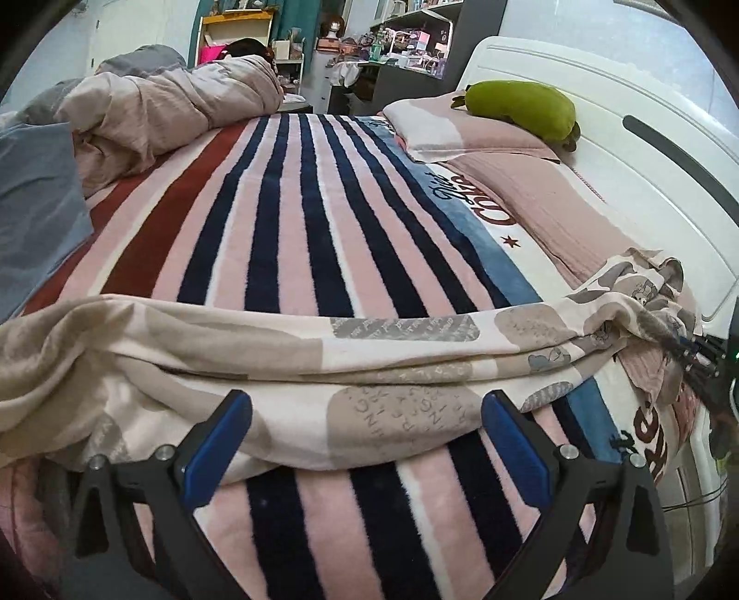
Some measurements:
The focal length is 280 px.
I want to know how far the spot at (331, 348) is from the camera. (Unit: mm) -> 182 mm
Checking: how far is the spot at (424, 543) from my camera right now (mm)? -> 133 mm
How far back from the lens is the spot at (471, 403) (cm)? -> 18.6 cm
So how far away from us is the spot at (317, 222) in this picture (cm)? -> 35.9 cm
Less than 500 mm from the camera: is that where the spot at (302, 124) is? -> no
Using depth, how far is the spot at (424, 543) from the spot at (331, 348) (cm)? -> 14.6 cm
